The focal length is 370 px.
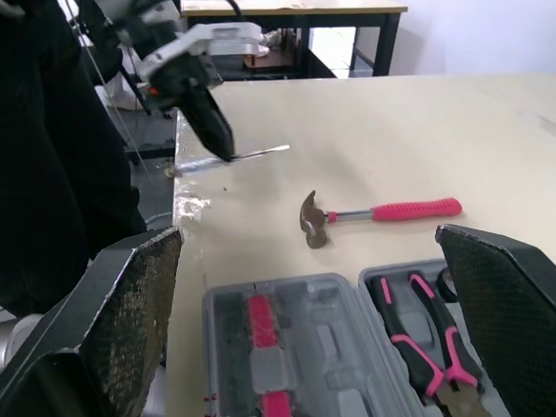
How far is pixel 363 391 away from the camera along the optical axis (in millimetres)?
243

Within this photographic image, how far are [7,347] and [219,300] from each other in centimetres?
19.6

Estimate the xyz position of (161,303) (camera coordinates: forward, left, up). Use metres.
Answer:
(0.084, 0.026, -0.021)

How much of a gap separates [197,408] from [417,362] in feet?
0.495

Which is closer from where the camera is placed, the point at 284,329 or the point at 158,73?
the point at 284,329

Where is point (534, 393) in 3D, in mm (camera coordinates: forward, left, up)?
(65, -45, -33)

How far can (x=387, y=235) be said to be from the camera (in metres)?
0.379

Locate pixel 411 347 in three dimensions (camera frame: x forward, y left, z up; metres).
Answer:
(0.261, -0.094, -0.097)

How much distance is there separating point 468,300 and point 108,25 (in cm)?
34.4

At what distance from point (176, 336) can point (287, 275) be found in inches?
4.16

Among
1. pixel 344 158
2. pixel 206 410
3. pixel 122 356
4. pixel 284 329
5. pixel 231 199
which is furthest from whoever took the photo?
pixel 344 158

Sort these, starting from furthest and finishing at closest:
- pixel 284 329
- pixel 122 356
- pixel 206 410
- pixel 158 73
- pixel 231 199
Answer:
pixel 231 199 > pixel 158 73 > pixel 284 329 > pixel 206 410 > pixel 122 356

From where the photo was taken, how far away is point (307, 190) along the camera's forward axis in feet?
1.418

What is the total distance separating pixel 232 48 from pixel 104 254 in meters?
0.299

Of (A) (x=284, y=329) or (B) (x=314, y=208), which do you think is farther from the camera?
(B) (x=314, y=208)

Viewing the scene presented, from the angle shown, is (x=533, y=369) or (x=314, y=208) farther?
(x=314, y=208)

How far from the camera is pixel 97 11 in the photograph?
31.1 centimetres

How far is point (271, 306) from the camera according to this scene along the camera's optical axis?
0.290 metres

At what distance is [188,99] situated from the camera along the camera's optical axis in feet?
1.167

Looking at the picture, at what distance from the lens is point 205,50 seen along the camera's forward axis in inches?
13.18

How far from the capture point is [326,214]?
0.390 m

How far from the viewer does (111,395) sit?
0.199ft

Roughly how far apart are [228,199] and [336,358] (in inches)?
8.35
